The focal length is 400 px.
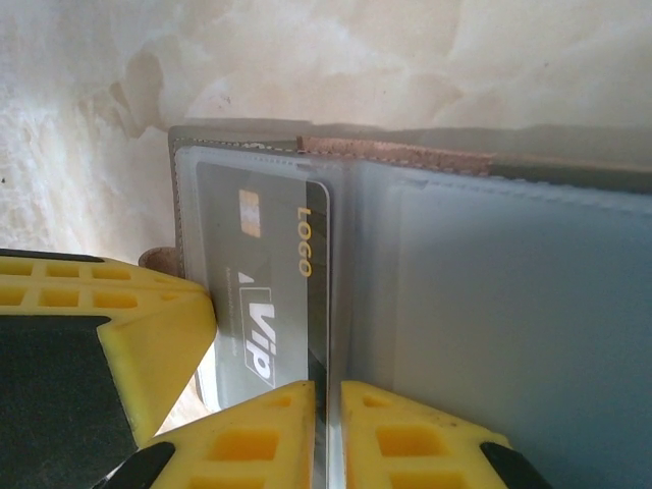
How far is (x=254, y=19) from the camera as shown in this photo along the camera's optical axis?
0.09m

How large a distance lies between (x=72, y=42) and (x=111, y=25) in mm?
38

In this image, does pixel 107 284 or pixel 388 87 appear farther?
pixel 107 284

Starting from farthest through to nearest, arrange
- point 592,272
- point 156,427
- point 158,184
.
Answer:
point 158,184 → point 156,427 → point 592,272

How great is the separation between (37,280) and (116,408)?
0.04 m

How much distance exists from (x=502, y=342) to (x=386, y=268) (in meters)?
0.02

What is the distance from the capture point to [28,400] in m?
0.08

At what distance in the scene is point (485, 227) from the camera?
2.44 inches

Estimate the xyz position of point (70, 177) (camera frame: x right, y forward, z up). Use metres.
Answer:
(-0.131, 0.204, 0.037)

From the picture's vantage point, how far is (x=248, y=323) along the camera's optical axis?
0.11 metres

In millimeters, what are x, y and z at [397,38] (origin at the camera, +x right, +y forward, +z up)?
(13, 72, 38)

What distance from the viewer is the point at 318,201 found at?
81 millimetres

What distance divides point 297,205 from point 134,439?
0.230 feet

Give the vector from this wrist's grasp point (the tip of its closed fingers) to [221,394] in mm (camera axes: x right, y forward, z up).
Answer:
(-37, 45, -15)

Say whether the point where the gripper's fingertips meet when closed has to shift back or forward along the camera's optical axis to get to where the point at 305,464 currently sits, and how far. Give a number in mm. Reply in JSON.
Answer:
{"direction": "back", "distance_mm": 23}

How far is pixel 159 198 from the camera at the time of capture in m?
0.15

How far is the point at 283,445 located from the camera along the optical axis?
6.4 centimetres

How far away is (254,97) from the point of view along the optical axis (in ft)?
0.33

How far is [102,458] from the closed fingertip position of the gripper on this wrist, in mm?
56

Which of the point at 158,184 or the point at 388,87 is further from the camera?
the point at 158,184

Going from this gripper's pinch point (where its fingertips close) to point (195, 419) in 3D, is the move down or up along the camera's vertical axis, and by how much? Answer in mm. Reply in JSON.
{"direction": "down", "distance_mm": 38}

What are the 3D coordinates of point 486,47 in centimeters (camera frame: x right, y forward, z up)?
(2.5, 6.3, 3.2)

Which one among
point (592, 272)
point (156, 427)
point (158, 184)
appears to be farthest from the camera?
point (158, 184)

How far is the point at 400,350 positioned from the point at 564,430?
29 millimetres

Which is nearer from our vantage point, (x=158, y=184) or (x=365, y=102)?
(x=365, y=102)

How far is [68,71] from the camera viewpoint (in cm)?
17.3

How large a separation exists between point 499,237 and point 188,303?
84 millimetres
